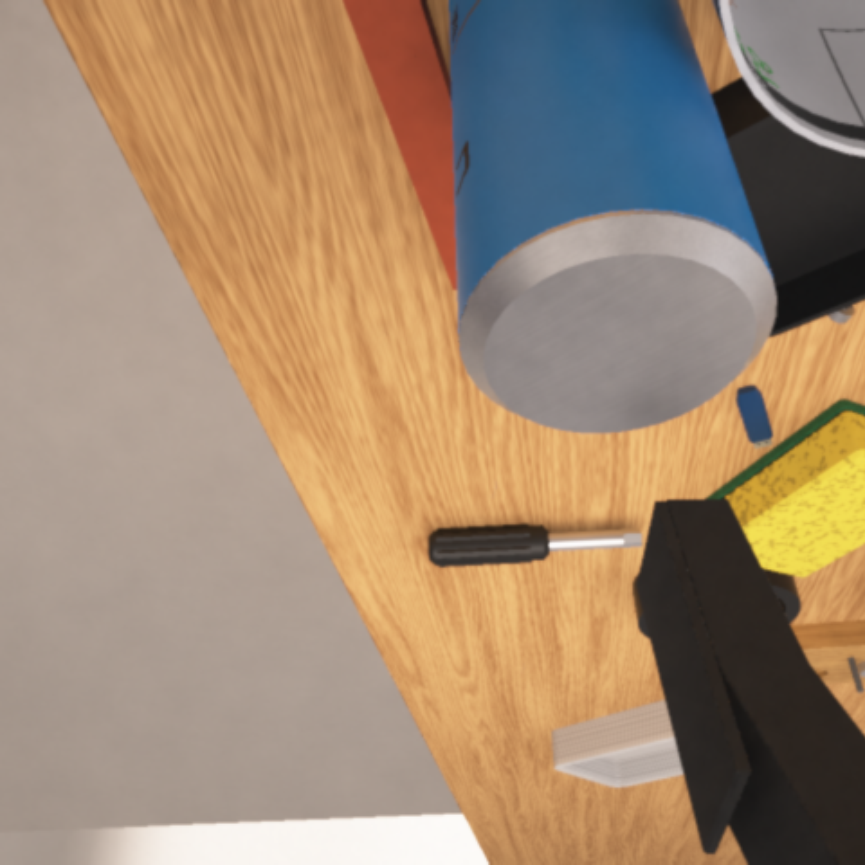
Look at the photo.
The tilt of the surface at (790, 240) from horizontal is 0°.
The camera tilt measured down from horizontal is 36°.
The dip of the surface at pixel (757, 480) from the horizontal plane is 87°.
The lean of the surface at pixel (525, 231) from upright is 1°.
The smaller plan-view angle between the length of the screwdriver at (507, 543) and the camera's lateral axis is 6°.
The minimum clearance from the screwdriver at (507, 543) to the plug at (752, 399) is 7.9 cm.
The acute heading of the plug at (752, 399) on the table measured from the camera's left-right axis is 64°.
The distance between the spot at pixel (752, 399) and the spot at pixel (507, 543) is 14.7 cm.
